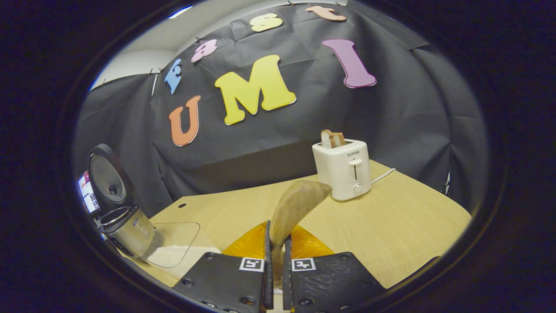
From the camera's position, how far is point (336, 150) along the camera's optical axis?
1.119 feet

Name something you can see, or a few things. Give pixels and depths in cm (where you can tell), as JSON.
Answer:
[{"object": "wooden spoon", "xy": [296, 207]}, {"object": "worktop", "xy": [391, 217], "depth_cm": 22.9}, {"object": "clear container", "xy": [173, 243]}, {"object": "white toaster", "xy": [342, 170], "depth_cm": 34.5}, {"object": "rice cooker", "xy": [126, 228]}]

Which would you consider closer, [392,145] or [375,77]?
[375,77]

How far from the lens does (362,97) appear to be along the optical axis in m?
0.43

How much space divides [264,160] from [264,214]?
0.29m

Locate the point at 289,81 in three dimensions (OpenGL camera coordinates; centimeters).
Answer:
(4.9, 39.9, -47.4)

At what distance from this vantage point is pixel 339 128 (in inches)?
19.84

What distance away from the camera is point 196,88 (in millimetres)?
606

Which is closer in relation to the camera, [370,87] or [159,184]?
[370,87]

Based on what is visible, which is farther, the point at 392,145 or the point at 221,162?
the point at 221,162

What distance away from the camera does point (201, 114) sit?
0.64m

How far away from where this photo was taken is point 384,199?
300 millimetres

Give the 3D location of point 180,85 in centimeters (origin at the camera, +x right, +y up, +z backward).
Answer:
(-65.3, 63.3, -63.2)

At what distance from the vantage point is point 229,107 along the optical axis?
581 millimetres

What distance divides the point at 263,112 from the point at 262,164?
25.2cm

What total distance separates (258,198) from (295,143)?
0.944 feet

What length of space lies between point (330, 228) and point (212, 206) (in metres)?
0.51

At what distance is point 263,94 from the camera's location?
521 mm
